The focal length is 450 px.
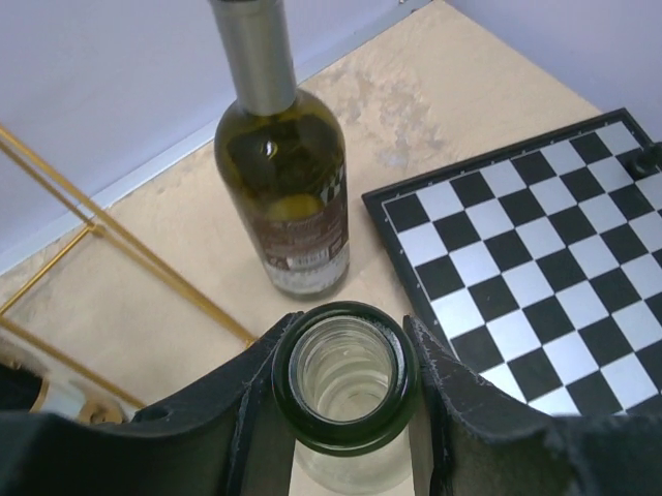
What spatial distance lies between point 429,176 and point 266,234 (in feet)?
0.703

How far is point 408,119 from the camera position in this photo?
1.616 ft

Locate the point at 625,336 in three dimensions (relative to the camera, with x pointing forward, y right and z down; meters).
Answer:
(0.356, 0.254, 0.076)

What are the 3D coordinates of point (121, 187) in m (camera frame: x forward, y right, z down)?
(0.472, -0.210, -0.061)

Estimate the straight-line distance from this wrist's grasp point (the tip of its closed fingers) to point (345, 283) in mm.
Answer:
265

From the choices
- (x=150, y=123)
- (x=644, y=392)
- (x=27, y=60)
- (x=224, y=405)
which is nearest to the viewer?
(x=224, y=405)

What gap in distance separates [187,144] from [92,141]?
0.088 m

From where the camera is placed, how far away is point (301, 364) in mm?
115

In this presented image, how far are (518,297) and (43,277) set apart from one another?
16.88 inches

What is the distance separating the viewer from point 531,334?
36.1cm

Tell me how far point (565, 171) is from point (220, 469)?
457mm

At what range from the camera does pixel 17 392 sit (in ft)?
0.869

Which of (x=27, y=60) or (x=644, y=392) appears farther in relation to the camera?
(x=27, y=60)

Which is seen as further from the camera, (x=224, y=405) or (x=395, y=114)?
(x=395, y=114)

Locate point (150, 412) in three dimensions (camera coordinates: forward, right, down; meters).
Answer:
(0.078, -0.030, 0.028)

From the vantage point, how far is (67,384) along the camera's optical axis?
289mm

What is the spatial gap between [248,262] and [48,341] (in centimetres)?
17.9

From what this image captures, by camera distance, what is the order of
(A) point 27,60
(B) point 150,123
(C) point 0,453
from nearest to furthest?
(C) point 0,453, (A) point 27,60, (B) point 150,123

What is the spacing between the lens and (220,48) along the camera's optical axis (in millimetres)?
460

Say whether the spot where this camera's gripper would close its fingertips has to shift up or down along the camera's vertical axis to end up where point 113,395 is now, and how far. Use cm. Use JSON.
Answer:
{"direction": "down", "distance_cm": 7.7}

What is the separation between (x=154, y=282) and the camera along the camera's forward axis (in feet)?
1.386

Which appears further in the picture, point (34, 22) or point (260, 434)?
point (34, 22)

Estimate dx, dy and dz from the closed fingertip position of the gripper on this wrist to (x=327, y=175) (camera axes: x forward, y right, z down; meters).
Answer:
(0.103, -0.009, -0.066)

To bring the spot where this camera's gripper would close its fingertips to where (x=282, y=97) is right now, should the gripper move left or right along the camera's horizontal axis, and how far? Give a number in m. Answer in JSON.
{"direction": "left", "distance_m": 0.030}

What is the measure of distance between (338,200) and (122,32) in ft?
0.855

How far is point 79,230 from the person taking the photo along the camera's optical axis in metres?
0.453

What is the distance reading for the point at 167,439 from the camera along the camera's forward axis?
52 millimetres
